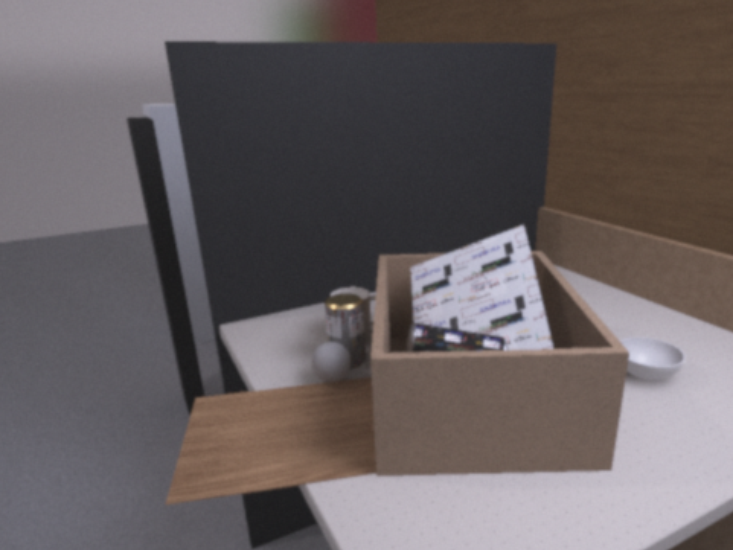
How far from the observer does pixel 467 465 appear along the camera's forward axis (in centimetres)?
66.4

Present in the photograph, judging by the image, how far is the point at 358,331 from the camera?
3.024 ft

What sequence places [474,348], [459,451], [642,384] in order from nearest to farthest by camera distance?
[459,451], [474,348], [642,384]

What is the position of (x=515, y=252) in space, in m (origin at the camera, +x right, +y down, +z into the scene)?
(0.240, -0.036, 0.848)

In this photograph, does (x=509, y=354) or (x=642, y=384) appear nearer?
(x=509, y=354)

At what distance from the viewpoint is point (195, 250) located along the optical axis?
2364 mm

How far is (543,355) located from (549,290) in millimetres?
299

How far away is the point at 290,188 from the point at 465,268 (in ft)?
1.434

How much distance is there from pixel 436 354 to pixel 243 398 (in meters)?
0.386

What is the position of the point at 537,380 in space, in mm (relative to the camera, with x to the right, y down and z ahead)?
(202, 125, 619)

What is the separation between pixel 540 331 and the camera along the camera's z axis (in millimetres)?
747

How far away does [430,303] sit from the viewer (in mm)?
885

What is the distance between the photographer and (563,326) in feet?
2.650

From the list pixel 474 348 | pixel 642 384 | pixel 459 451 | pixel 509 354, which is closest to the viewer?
pixel 509 354

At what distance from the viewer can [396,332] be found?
1.032 metres

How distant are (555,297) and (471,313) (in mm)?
142

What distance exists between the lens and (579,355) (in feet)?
1.986

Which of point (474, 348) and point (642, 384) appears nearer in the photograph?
point (474, 348)

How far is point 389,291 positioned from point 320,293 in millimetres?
267

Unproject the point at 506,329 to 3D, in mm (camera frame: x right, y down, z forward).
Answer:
(207, 81, 778)

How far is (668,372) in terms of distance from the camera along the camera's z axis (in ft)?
2.678

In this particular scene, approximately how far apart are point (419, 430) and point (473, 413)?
0.226 feet
